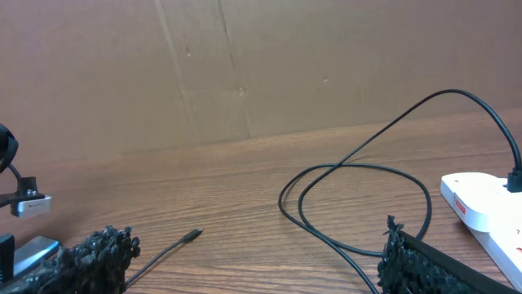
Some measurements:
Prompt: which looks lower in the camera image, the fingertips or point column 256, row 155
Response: the fingertips

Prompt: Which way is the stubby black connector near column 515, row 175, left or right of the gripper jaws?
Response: right

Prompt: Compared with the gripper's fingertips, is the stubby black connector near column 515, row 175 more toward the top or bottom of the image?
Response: top

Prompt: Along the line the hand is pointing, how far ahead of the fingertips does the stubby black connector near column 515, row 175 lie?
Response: 15.9 centimetres

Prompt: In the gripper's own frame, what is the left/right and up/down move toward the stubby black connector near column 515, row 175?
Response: right 25.9 centimetres, down 6.7 centimetres

